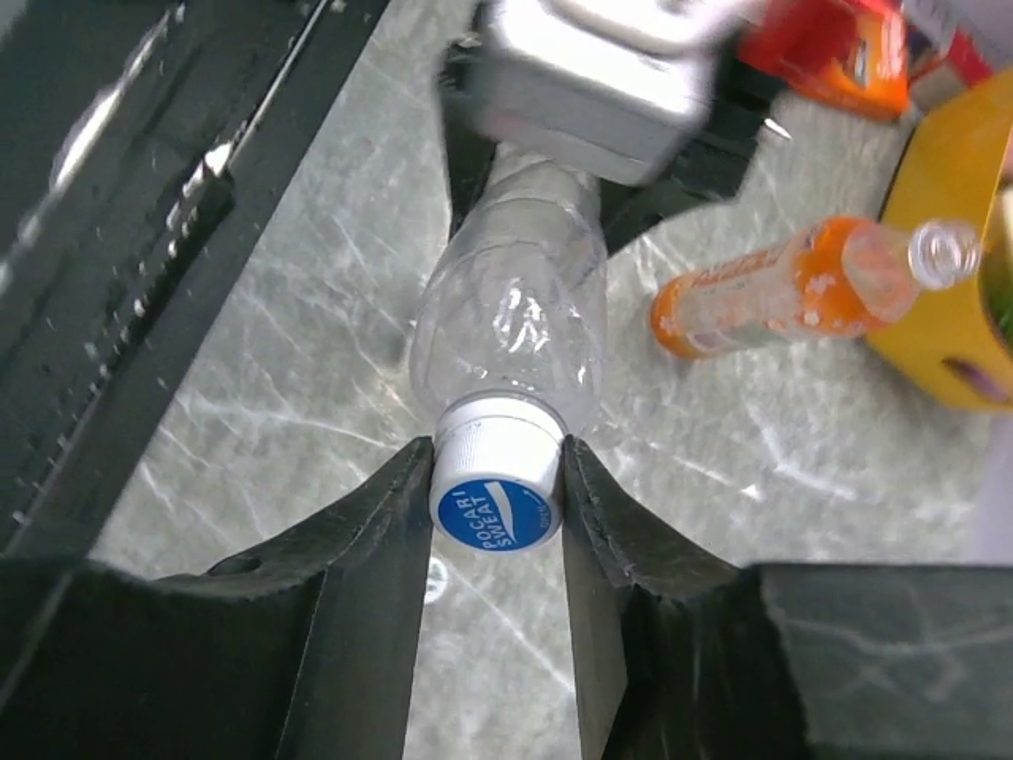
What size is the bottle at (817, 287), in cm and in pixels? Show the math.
Physical span ≈ 20.6 cm
Edges: (663, 346), (970, 229)
Apparent span = √((970 - 663)² + (346 - 229)²) = 329 px
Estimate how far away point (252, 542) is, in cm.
35.8
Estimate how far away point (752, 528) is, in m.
0.509
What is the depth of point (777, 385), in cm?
53.2
